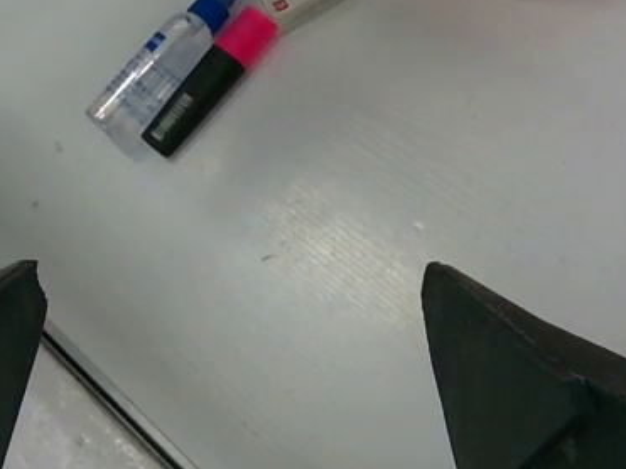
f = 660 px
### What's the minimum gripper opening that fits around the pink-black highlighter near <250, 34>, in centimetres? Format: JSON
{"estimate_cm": 2.5}

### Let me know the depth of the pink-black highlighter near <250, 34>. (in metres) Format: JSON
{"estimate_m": 0.401}

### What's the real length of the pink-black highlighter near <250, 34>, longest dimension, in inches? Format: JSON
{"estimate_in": 4.1}

